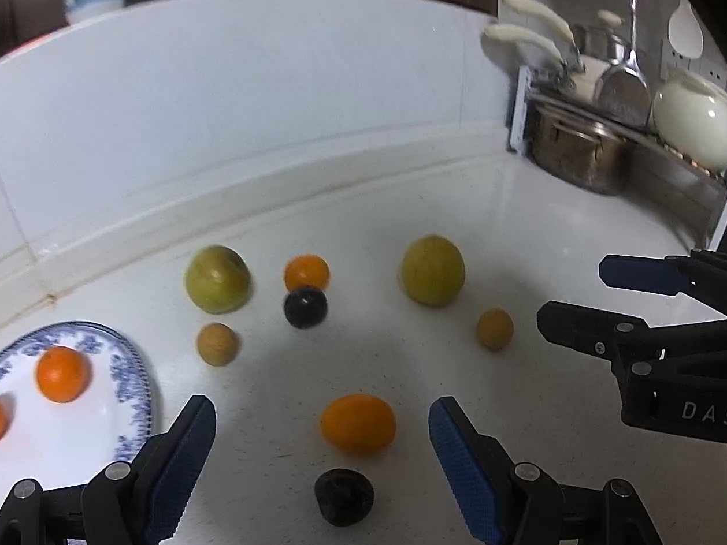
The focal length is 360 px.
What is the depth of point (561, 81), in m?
0.391
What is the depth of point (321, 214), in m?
0.364
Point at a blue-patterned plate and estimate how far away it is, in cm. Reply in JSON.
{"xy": [54, 444], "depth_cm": 17.4}
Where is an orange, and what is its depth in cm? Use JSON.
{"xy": [64, 370], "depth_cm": 18.9}
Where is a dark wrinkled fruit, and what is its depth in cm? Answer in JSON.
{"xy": [343, 493], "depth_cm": 14.2}
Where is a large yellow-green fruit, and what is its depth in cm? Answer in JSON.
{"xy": [433, 264], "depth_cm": 23.2}
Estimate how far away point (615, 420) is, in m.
0.168
